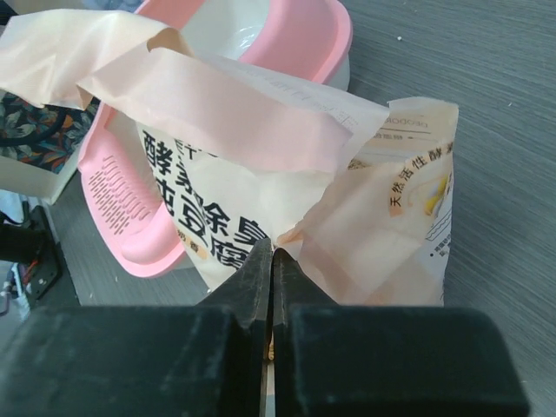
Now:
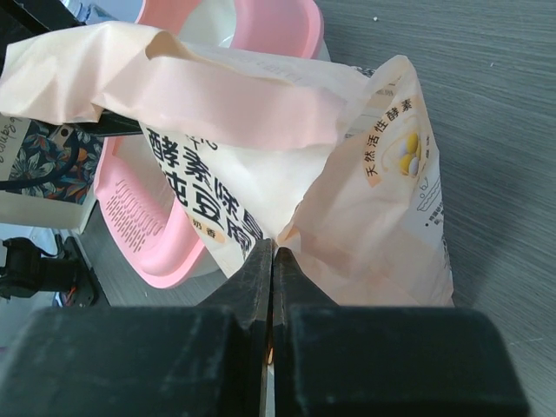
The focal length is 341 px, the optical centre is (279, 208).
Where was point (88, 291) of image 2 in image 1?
[51, 266]
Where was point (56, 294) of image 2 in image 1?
[13, 264]
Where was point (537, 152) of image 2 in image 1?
[543, 197]
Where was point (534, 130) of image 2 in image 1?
[543, 176]
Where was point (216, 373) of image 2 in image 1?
on the gripper
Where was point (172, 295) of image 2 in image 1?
[145, 285]
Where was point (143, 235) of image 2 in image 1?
[127, 218]
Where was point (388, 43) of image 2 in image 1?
[409, 65]
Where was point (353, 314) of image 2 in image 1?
on the gripper
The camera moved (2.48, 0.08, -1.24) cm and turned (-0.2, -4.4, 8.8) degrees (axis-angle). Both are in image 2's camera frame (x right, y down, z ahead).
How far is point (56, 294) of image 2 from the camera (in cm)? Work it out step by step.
Match in image 1: (13, 264)
Lens distortion: small
With the camera's turn undone = (13, 264) rotated by (0.2, 4.4, -8.8) degrees = (64, 296)
Disparity in x = 64 - 56 = 8 px, too small to triangulate
Depth by eye ≈ 70.0 cm
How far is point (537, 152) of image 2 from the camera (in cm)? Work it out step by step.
Match in image 1: (543, 197)
Lens distortion: small
With the camera's turn undone = (543, 197) rotated by (0.2, 4.4, -8.8) degrees = (582, 150)
Disparity in x = 582 - 537 = 45 px
Pixels from centre = 582 - 279 = 303 px
Depth = (focal length · move right - pixels from centre · move ahead) / disparity = (341 · 2.48 - 303 · (-1.24)) / 45 = (845.68 - (-375.72)) / 45 = 1221.4 / 45 = 27.1 cm
